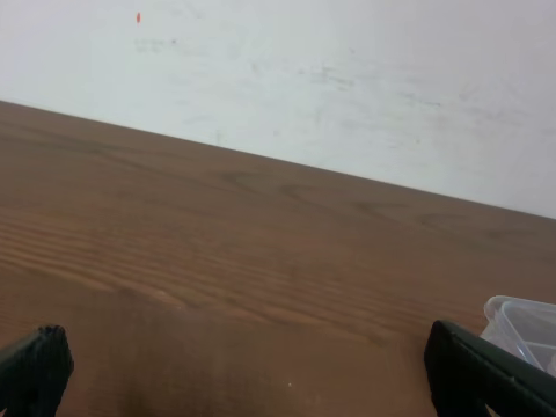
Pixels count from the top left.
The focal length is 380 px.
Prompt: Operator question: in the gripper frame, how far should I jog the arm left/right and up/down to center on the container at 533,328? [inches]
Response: 7.9 in to the right, then 4.4 in down.

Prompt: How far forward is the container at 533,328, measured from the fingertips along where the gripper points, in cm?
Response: Roughly 12.2 cm.

